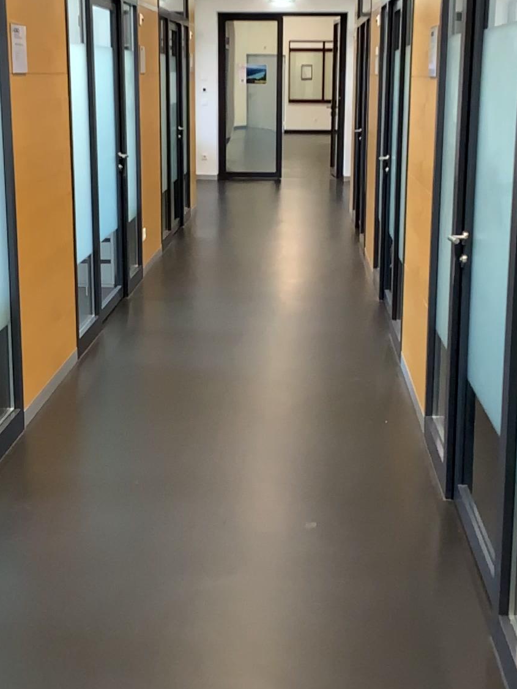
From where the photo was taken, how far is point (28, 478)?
3.91 meters

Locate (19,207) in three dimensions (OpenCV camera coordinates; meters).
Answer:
(-1.04, -0.60, 4.23)

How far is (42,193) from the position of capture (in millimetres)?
4457

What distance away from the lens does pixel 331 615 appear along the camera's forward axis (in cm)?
296

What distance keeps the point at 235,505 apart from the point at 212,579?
53 cm

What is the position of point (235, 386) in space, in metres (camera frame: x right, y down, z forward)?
(-0.12, 0.21, 4.99)

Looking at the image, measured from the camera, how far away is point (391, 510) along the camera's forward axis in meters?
3.65

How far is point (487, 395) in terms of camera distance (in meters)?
2.87

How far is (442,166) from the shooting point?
3.94 m

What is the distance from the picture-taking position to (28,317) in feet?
14.5

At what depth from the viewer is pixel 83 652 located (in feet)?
9.13

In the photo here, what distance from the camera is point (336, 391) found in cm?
491

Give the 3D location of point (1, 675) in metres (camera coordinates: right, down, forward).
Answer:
(-0.68, 0.87, 2.68)
